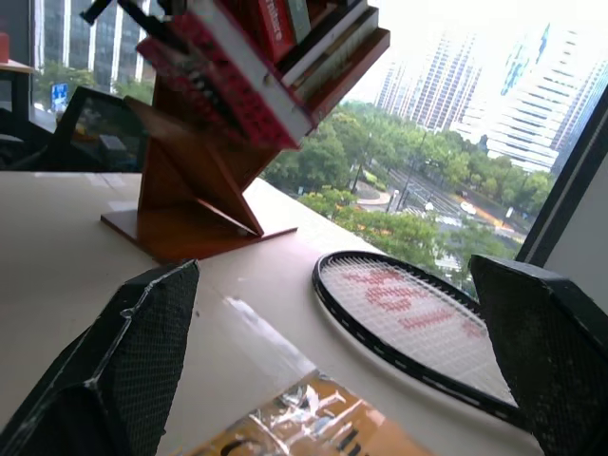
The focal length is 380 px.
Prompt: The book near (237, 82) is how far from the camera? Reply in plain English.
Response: Roughly 35.1 centimetres from the viewpoint.

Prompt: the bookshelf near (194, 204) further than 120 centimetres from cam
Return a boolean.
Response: false

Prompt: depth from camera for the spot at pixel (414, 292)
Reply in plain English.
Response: It's roughly 54.3 centimetres from the lens.

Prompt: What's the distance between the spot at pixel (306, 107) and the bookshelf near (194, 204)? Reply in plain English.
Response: Best guess: 33.7 centimetres.

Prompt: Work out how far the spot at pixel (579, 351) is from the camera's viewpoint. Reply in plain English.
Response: About 6.2 centimetres.

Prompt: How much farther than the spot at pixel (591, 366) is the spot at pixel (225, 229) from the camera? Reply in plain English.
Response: Looks like 54.2 centimetres.

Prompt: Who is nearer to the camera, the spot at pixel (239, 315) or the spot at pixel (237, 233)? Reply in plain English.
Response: The spot at pixel (239, 315), it seems.

